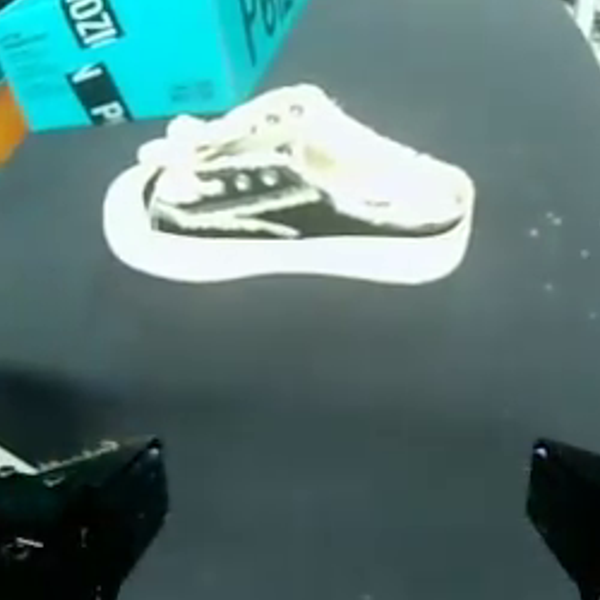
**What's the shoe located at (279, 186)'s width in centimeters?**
Around 12.3 cm.

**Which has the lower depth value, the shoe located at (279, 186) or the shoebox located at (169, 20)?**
The shoe.

